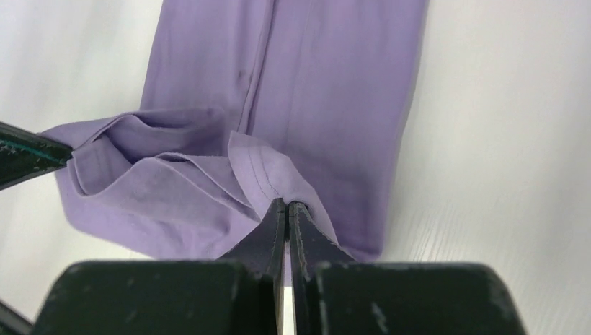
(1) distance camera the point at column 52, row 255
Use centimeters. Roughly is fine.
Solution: Approx. 33 centimeters
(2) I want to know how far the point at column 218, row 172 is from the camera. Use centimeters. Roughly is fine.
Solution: Approx. 17 centimeters
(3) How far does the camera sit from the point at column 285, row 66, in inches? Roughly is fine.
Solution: Approx. 10 inches
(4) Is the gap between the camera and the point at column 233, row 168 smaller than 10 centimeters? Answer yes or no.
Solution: No
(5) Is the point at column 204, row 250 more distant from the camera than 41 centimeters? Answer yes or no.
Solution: No
